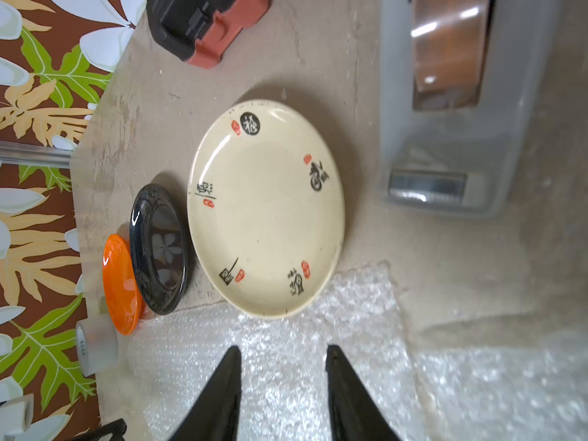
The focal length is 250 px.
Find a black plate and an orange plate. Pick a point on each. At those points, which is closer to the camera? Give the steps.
Black plate: at (158, 232), depth ≈ 31.5 cm
Orange plate: at (124, 300), depth ≈ 40.4 cm
Compare the depths: 31.5 < 40.4
Answer: black plate
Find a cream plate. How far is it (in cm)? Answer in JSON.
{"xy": [264, 187], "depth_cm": 20.2}
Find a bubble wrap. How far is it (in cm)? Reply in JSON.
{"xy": [178, 345], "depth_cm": 31.7}
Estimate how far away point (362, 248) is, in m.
0.156
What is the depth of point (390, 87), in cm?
10.6
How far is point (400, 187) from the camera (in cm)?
10.0
